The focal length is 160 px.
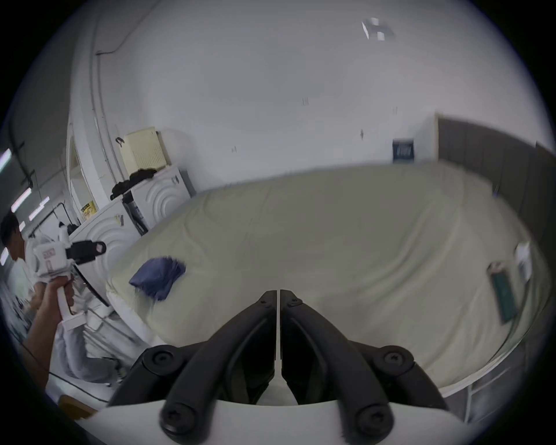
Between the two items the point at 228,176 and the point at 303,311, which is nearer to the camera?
the point at 303,311

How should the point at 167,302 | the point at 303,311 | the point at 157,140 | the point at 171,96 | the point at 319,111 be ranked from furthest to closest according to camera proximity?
1. the point at 157,140
2. the point at 171,96
3. the point at 319,111
4. the point at 167,302
5. the point at 303,311

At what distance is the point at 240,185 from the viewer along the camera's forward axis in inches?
45.58

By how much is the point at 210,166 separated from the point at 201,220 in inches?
31.47

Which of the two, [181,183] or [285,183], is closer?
[285,183]

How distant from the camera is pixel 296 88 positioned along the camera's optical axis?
86.2cm

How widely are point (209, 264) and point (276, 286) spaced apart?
0.250 m

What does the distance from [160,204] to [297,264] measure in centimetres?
130.3

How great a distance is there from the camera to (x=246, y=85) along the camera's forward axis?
913 millimetres

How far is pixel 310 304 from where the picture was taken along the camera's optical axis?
303 mm

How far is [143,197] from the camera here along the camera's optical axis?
986 mm

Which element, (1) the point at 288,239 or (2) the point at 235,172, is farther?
(2) the point at 235,172

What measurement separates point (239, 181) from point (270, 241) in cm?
103.0

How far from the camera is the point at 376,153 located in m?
0.963

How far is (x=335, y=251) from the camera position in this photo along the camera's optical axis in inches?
15.91

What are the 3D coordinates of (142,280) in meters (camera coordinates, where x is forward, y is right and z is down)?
(0.388, -0.434, 0.183)

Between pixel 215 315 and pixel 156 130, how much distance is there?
195.1 cm

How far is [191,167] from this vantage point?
4.732 feet

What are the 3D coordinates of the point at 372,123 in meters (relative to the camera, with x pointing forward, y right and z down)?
(0.860, 0.634, -0.669)

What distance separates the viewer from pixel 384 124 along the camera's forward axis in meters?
0.831

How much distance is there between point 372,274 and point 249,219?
0.497 metres

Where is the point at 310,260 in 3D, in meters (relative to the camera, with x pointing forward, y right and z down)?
(0.400, 0.081, 0.096)

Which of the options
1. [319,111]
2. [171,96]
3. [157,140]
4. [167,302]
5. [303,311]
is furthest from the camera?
[157,140]
